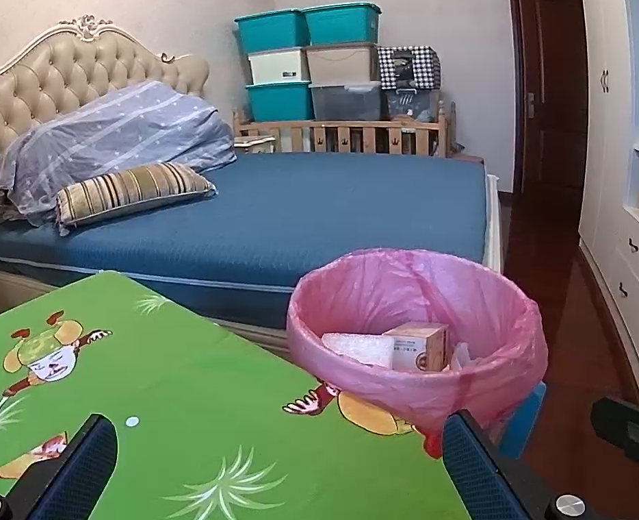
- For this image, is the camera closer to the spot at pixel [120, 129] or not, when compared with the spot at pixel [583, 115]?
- Yes.
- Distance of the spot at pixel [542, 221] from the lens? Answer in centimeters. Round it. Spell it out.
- Three hundred sixteen centimetres.
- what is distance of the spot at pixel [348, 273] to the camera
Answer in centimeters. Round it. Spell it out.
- Forty-eight centimetres.
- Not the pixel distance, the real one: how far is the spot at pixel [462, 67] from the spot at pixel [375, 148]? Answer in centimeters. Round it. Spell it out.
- One hundred thirty-three centimetres.
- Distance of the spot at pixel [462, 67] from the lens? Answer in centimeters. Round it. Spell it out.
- Three hundred forty-nine centimetres.
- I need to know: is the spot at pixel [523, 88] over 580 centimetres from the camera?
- No.
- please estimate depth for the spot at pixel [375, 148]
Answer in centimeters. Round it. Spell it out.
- Three hundred twenty-one centimetres.
